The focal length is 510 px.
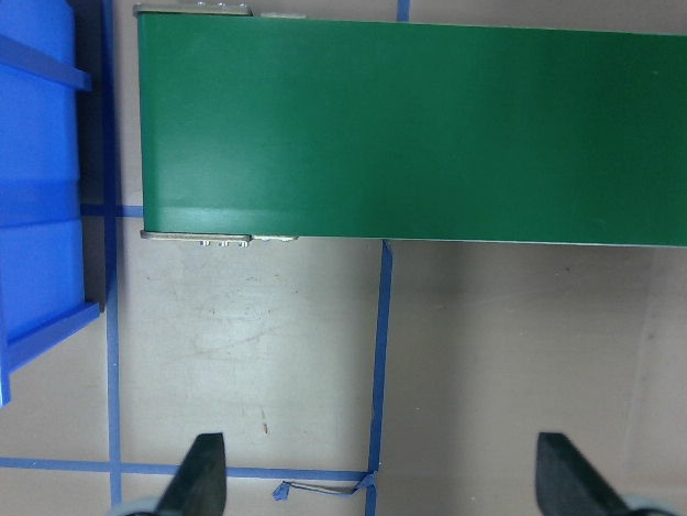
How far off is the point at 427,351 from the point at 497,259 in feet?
0.341

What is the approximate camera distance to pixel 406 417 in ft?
1.548

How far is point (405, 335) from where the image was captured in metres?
0.460

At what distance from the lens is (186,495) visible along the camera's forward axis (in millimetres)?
113

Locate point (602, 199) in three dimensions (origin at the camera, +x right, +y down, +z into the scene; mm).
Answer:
(191, -43, 374)

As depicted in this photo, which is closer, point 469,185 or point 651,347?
point 469,185

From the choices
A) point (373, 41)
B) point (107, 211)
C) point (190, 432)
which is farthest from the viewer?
point (190, 432)

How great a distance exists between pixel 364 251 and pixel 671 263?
0.898ft

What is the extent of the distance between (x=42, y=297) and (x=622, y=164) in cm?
43.6

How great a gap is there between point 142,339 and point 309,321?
5.91 inches

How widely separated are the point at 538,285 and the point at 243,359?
272 mm

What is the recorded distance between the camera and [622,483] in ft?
1.594

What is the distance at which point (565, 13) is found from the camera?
1.370 feet

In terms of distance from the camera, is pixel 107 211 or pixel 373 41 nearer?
pixel 373 41

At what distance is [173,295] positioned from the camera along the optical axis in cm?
45.1

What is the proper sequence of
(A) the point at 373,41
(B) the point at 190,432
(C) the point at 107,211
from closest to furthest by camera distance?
(A) the point at 373,41, (C) the point at 107,211, (B) the point at 190,432

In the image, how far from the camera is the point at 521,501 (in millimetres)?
487

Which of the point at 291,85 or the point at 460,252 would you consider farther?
the point at 460,252

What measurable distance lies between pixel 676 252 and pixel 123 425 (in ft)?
1.715

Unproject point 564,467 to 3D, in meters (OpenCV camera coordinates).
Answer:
(0.055, 0.052, 0.126)

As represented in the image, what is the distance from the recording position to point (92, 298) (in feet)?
1.474

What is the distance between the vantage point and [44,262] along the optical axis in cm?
37.8

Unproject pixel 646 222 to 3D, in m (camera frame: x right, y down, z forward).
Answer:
(0.225, -0.026, 0.376)
